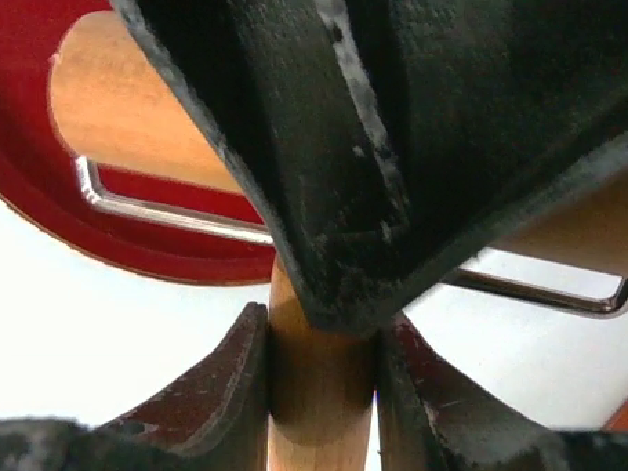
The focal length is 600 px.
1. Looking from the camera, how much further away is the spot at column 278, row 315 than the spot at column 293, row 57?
1.8 inches
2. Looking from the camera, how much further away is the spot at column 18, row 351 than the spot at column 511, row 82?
9.3 inches
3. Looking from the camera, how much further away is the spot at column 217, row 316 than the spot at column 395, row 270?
9.1 inches
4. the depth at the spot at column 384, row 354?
4.5 inches
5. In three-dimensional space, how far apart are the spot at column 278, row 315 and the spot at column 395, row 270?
1.5 inches
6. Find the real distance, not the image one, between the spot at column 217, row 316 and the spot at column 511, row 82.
10.7 inches
